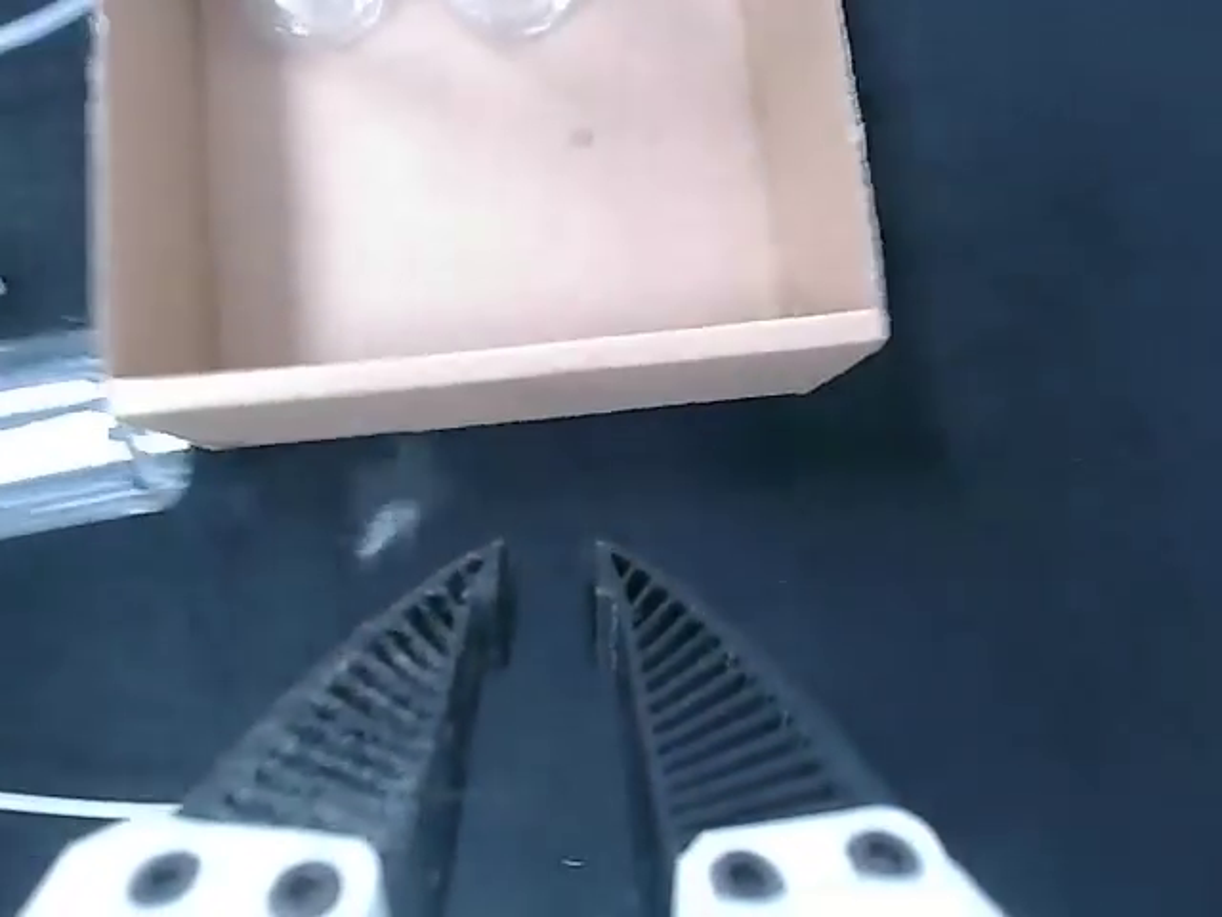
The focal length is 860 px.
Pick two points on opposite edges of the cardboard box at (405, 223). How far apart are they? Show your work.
Real size ~ 15.1 cm
Edge pixels: (94, 223), (873, 223)
Size in the image = 873 - 94 = 779 px
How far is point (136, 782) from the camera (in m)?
0.203
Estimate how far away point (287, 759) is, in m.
0.087
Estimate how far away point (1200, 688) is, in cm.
21.9
